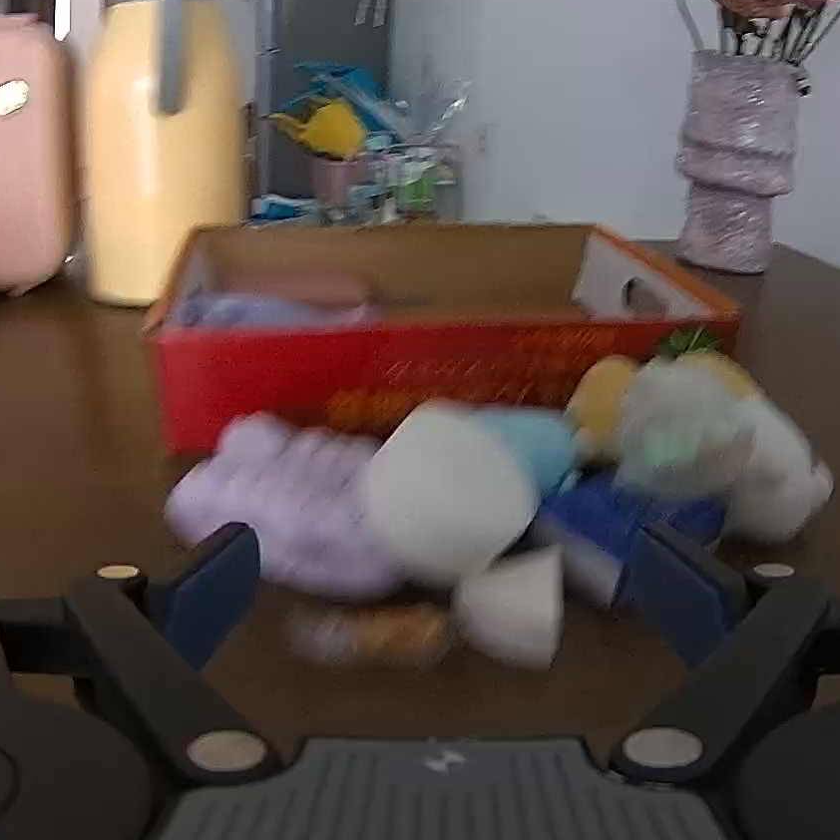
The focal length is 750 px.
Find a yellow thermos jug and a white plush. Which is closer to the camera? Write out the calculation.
Yellow thermos jug: pixel (162, 85), depth ≈ 50.2 cm
White plush: pixel (444, 495), depth ≈ 25.7 cm
Depths: 25.7 < 50.2
Answer: white plush
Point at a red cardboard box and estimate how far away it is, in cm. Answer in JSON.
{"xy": [544, 324], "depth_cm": 39.2}
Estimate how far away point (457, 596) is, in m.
0.274
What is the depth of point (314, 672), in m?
0.245
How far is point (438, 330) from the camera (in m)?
0.380
